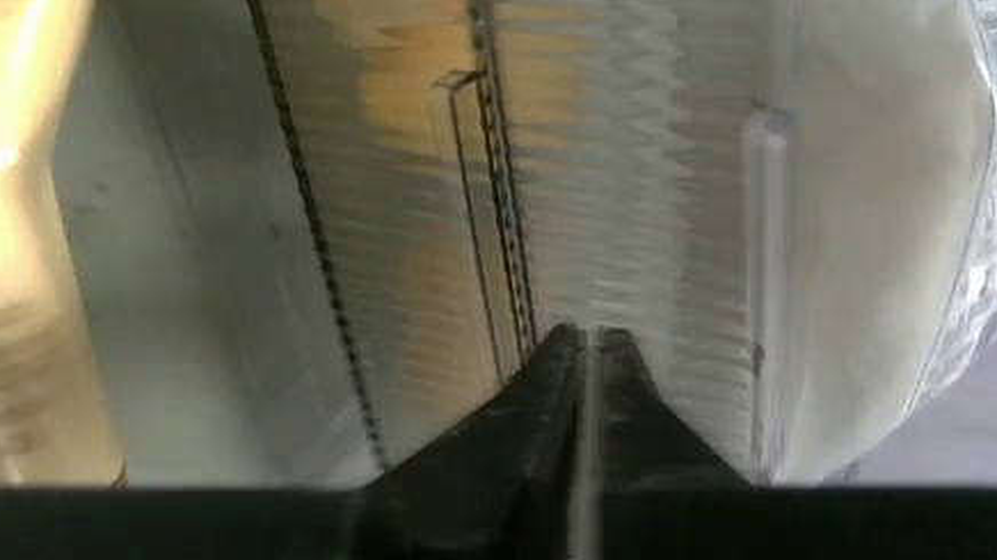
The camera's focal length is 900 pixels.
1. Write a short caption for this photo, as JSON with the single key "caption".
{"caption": "A dark gripper close to ridged, see-through surfaces"}
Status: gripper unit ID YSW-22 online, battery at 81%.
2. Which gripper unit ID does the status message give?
YSW-22
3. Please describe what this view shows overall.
A dark gripper reaches in from the bottom of the view toward pale, shiny, see-through surfaces with fine ridges. Thin dark beaded-looking lines and clear raised bars run along them, and there are warm yellow-orange patches on the left and near the top. The picture is blurry, so it's hard to say exactly what the objects are.
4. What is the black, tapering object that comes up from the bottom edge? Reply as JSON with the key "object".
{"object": "robot or hand-held gripper"}
5. What is the fingertip distance to the point at 1,145? No need to be exact.
~10 cm.
